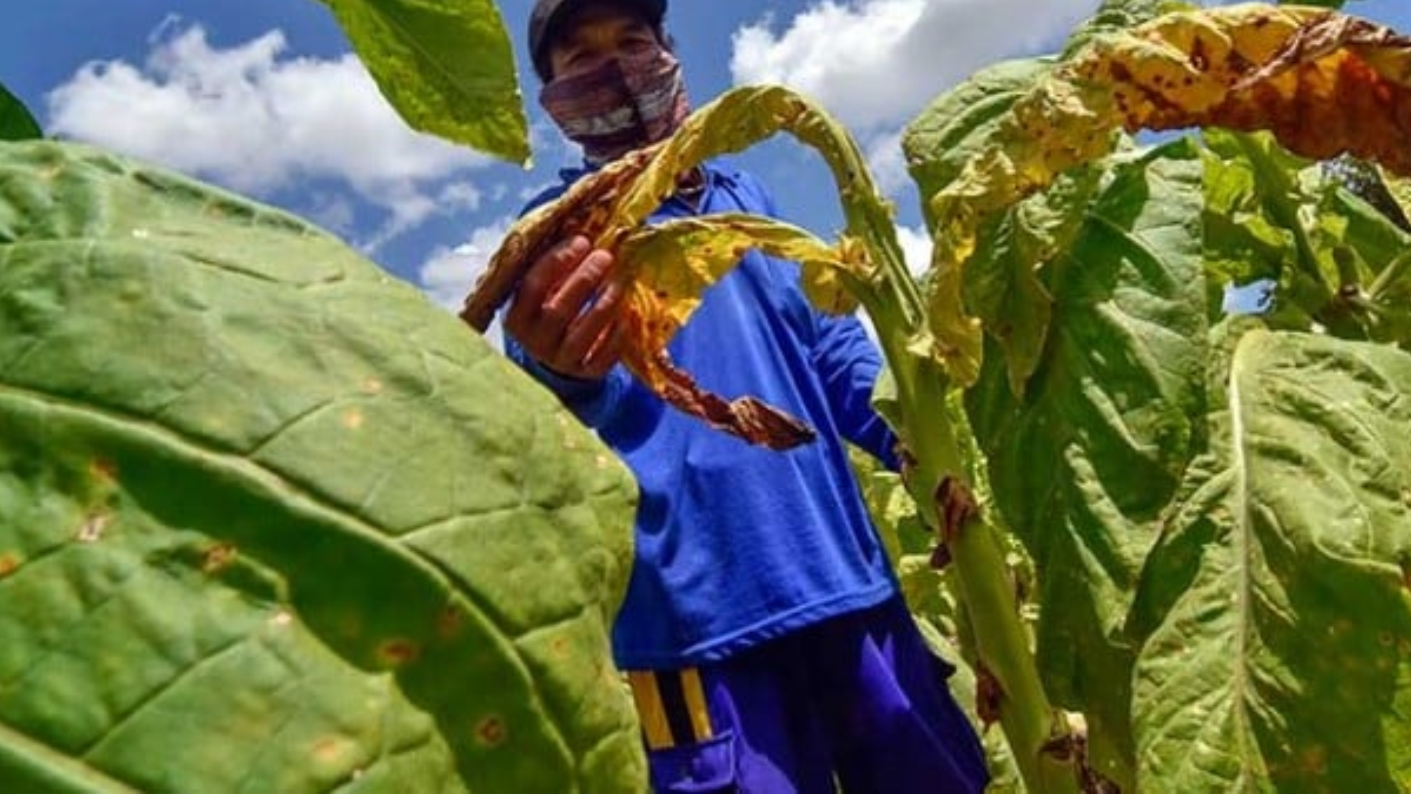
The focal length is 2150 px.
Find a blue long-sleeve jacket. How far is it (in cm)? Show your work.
Location: (733, 488)
Opposite edges: (729, 653), (752, 182)
Span in pixels = sqrt((752 - 729)^2 + (653 - 182)^2) = 472 px
True span ≈ 51.1 cm
Distance = focal length * true span / span in pixels = 2150 * 51.1 / 472 = 232.8 cm
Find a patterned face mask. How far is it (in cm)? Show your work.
Location: (618, 102)
Opposite edges: (552, 118), (686, 88)
Span in pixels = sqrt((686 - 552)^2 + (118 - 88)^2) = 137 px
True span ≈ 17.8 cm
Distance = focal length * true span / span in pixels = 2150 * 17.8 / 137 = 279.3 cm
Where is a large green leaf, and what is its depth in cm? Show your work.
Location: (1098, 413)
Opposite edges: (1108, 766), (1131, 159)
Span in pixels = sqrt((1131 - 1108)^2 + (766 - 159)^2) = 607 px
True span ≈ 43.3 cm
Distance = focal length * true span / span in pixels = 2150 * 43.3 / 607 = 153.4 cm
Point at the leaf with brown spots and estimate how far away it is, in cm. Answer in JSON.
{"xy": [1230, 93], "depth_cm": 152.4}
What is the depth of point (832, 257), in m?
1.57
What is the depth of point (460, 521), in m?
1.04
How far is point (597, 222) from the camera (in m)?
1.67
